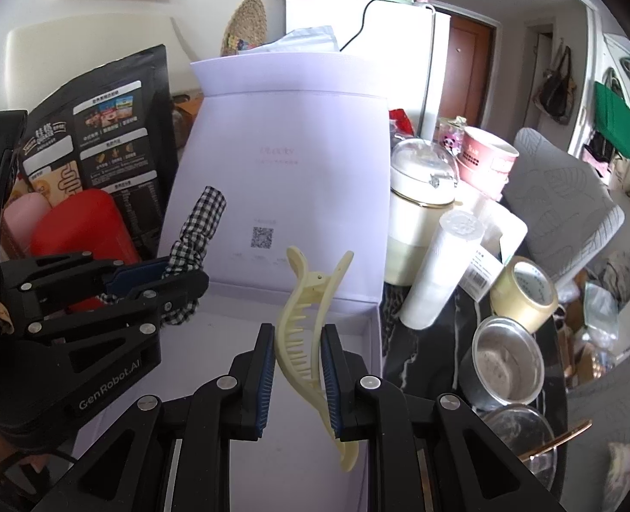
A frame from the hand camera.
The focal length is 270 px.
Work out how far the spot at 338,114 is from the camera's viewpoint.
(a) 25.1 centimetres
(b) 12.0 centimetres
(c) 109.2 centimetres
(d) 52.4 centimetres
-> (a)
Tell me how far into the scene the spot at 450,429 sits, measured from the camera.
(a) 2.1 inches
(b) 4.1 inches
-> (a)
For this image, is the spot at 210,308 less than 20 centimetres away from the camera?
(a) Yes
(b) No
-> (b)
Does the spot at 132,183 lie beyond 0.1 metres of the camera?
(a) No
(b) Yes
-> (b)
